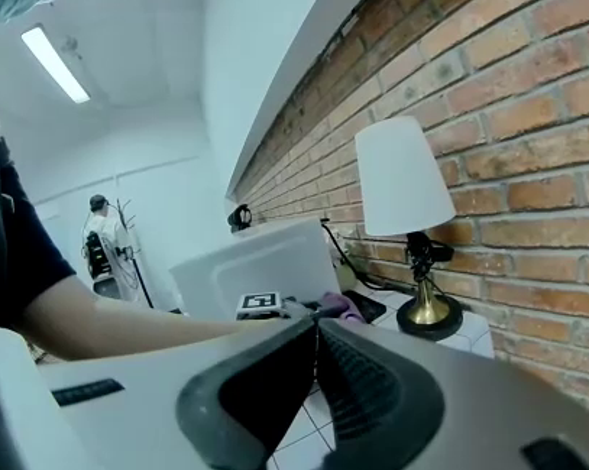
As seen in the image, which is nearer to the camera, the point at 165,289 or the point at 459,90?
the point at 459,90

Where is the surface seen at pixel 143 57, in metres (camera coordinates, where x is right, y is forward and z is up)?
(-1.738, 1.740, 1.915)

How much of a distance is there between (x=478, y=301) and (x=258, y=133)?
1071mm

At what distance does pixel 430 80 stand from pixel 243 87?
0.812 meters

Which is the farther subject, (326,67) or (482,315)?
(326,67)

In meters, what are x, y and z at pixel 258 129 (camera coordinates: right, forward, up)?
(-0.176, 0.953, 0.492)

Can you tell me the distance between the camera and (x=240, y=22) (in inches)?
25.52

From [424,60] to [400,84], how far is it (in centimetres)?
7.4

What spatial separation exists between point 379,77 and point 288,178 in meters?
0.708

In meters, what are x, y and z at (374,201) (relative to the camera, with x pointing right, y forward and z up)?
(0.127, 0.332, 0.052)

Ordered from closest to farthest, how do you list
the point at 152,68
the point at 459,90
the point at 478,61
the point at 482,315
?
1. the point at 478,61
2. the point at 459,90
3. the point at 482,315
4. the point at 152,68

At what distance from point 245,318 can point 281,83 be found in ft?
2.175

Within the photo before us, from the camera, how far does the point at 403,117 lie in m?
0.277

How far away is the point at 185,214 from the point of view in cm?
294.8

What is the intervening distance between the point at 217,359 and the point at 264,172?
1425mm

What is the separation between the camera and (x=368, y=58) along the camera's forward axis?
15.50 inches

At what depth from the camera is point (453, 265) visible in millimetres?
386

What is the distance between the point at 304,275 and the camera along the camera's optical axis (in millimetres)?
439

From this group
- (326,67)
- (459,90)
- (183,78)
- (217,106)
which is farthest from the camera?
(183,78)

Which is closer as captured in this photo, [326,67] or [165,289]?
[326,67]

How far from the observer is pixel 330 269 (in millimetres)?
459

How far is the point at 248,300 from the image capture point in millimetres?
343

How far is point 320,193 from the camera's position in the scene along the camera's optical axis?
811 millimetres
